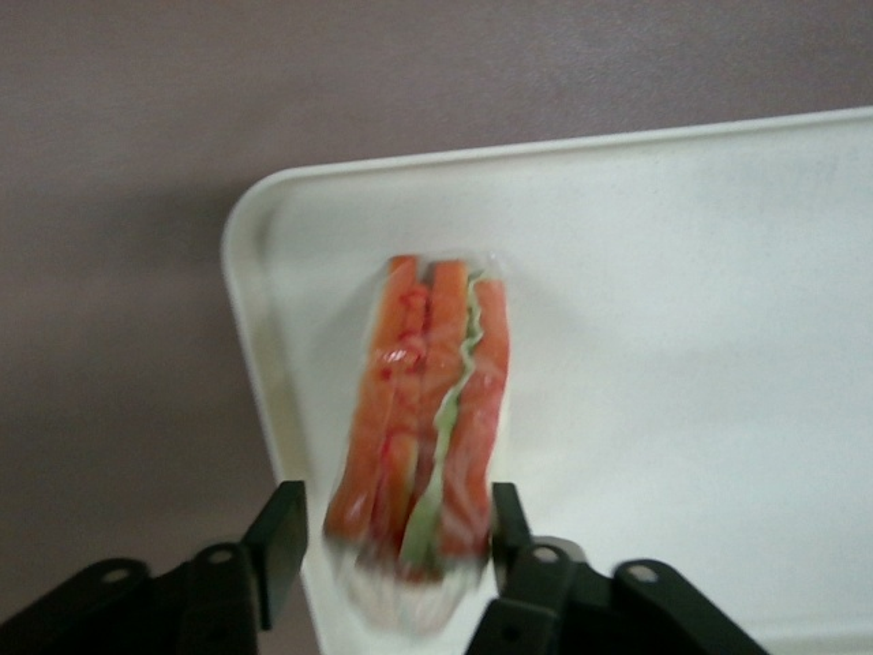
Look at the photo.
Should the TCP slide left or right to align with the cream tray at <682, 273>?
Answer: right
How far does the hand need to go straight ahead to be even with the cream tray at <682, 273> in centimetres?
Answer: 6.2 cm
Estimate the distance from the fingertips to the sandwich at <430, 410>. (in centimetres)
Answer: 3.6 cm
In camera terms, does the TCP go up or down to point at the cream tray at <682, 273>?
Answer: up
